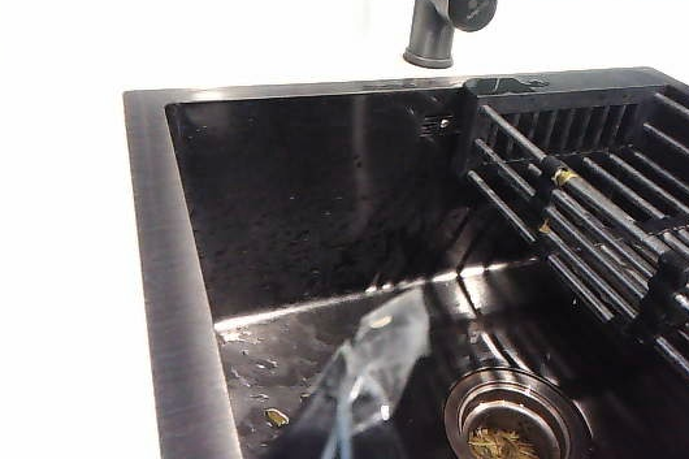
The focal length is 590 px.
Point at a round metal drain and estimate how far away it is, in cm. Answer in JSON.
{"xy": [493, 399], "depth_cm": 47.4}
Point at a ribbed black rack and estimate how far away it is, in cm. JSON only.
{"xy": [663, 212], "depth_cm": 50.8}
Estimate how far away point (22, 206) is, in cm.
28.9
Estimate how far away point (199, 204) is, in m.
0.444
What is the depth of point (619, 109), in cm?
54.9
